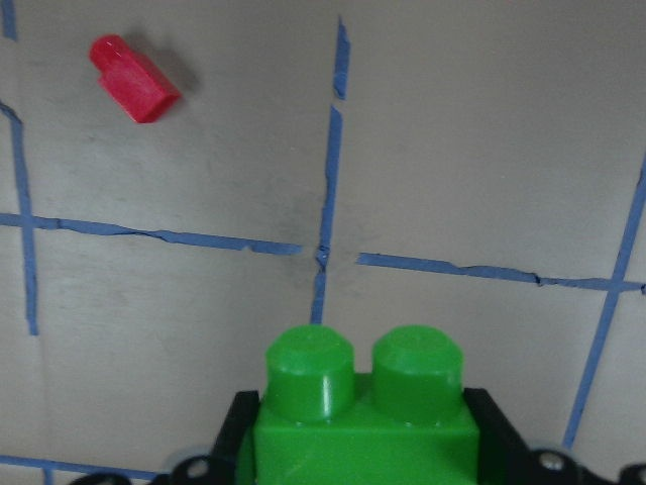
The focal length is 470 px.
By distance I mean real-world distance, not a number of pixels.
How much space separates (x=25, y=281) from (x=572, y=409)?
47.9cm

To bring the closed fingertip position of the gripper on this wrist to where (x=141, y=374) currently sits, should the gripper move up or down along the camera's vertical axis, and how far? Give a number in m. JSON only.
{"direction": "down", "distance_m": 0.056}

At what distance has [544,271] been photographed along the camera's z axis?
1.225ft

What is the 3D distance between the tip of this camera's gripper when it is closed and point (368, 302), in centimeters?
22.5

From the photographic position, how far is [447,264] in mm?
373

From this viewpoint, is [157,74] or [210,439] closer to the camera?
[157,74]

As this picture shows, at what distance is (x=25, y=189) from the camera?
0.362 m

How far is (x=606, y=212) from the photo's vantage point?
0.358 m

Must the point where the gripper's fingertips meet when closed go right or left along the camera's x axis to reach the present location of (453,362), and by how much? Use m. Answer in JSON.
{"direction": "right", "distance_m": 0.023}

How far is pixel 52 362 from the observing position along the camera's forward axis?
40.7 cm

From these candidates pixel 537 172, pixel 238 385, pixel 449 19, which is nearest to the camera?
pixel 449 19

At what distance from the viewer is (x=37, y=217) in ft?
1.209

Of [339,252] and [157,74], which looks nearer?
[157,74]

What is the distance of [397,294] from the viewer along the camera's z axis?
38.2 centimetres

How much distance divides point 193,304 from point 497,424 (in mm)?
304

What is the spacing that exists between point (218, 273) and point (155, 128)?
0.394 ft

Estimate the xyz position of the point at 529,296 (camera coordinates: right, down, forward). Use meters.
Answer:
(0.166, 0.043, 0.380)

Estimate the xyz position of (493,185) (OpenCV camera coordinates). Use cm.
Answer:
(12.7, -4.4, 35.4)

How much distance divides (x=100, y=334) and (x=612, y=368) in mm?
437

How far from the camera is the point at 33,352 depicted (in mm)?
404

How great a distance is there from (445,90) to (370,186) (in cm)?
8.6

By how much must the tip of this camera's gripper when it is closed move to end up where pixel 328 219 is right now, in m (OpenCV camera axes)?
(-0.009, -0.077, 0.204)

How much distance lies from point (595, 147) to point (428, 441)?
30.5 centimetres

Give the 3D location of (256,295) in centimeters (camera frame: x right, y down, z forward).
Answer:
(-5.5, 4.2, 38.4)

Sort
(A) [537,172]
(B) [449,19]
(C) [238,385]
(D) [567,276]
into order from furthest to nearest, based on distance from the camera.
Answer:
(C) [238,385] → (D) [567,276] → (A) [537,172] → (B) [449,19]

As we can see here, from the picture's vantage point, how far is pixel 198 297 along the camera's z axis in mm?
386

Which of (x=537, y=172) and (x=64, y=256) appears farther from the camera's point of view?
(x=64, y=256)
